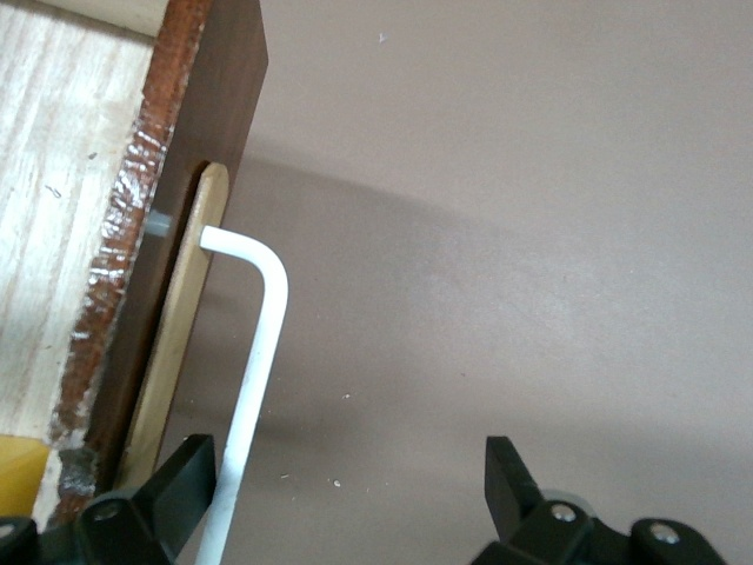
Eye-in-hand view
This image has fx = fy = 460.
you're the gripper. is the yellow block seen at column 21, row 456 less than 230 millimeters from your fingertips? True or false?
True.

